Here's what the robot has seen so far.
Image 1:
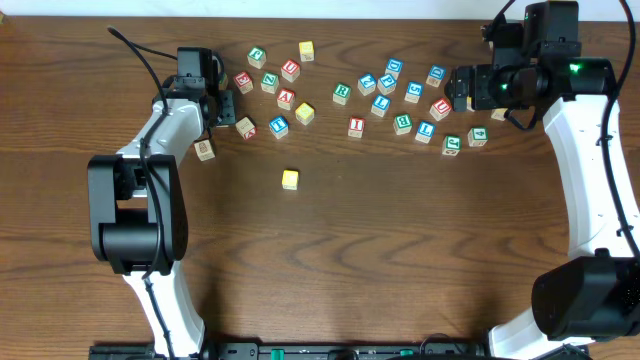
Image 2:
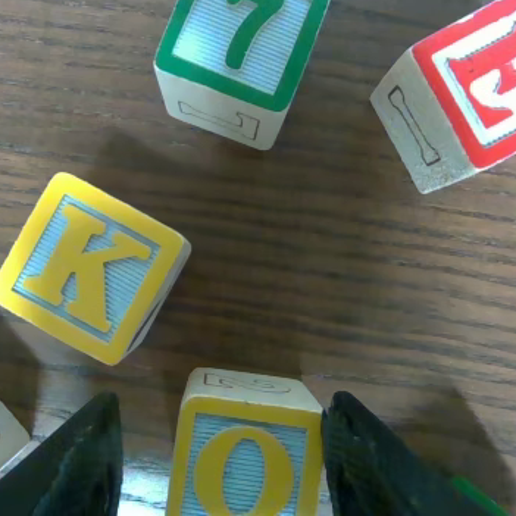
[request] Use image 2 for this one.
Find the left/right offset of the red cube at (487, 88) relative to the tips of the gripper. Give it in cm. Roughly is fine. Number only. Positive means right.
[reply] 6
